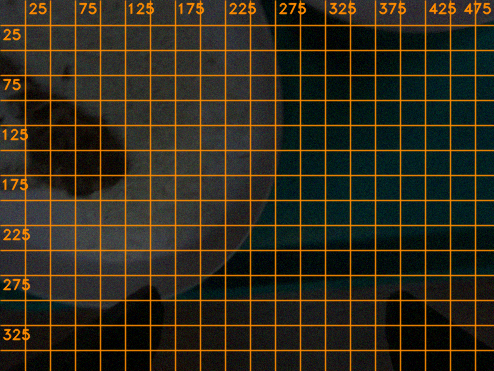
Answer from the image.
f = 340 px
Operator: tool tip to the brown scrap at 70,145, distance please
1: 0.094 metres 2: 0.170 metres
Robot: 1
